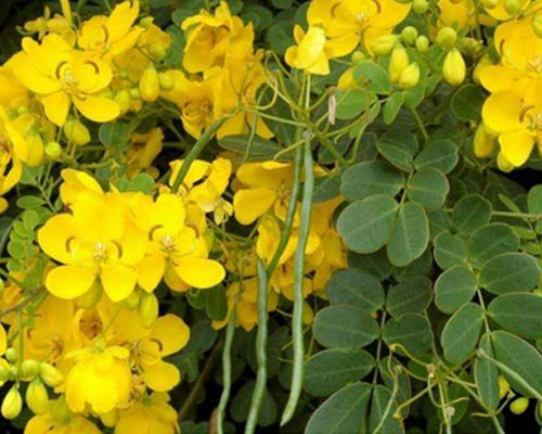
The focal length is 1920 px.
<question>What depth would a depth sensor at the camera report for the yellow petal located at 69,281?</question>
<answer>25.9 inches</answer>
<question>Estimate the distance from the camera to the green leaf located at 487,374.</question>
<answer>26.5 inches</answer>
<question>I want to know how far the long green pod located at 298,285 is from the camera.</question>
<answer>26.1 inches</answer>
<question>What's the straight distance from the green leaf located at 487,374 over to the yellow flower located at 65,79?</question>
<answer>7.6 inches</answer>
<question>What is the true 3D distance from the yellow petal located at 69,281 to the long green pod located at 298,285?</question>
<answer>3.1 inches</answer>
